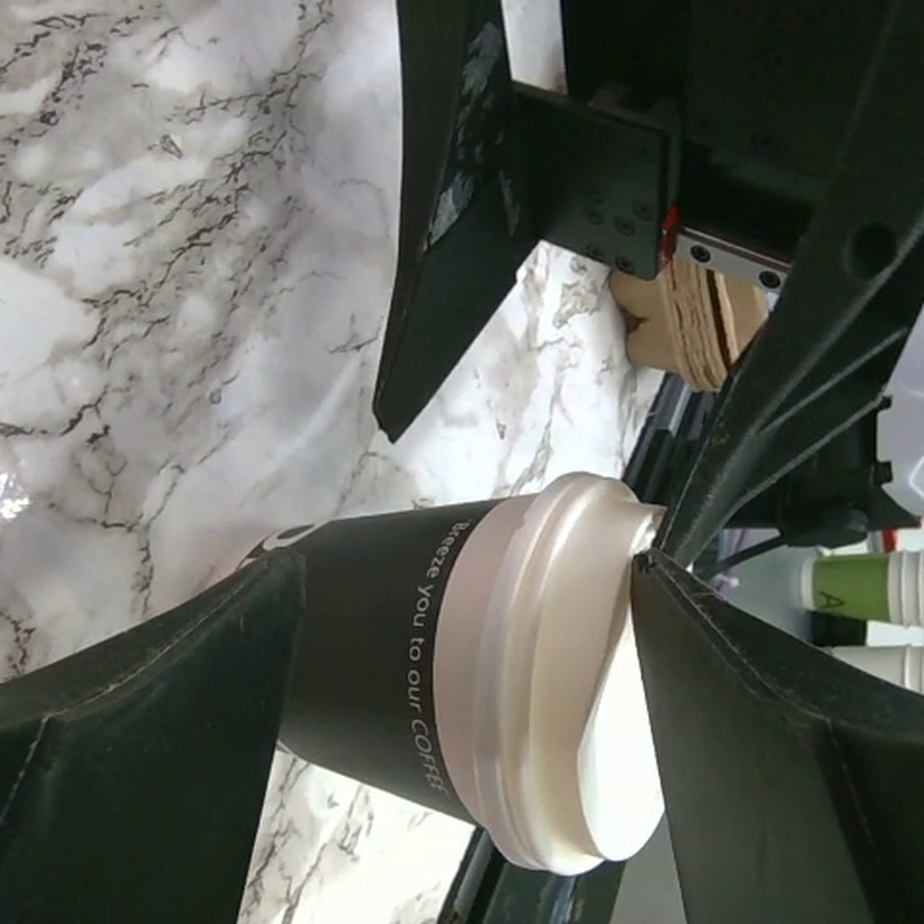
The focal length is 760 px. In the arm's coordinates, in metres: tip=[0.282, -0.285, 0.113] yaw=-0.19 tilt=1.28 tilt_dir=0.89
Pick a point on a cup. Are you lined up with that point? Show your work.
Cup: pixel (462, 682)
Where the gripper would land if lowered vertically: (463, 566)
Offset right in the picture ~ -0.001 m
Offset up in the picture ~ -0.023 m
Picture right, in the arm's axes = (cos(yaw), sin(yaw)) = (cos(-0.19), sin(-0.19)) = (0.982, -0.189)
Picture up, in the arm's axes = (-sin(yaw), cos(yaw)) = (0.189, 0.982)
Move = offset right * picture right + offset up * picture up = -0.001 * (0.982, -0.189) + (-0.023) * (0.189, 0.982) = (-0.005, -0.022) m
Goal = tip + move = (0.282, -0.285) + (-0.005, -0.022) = (0.277, -0.307) m
Distance to move = sqrt((-0.005)**2 + (-0.022)**2) = 0.023 m
Lined up (within 0.02 m)? 0.023 >= 0.02, so no
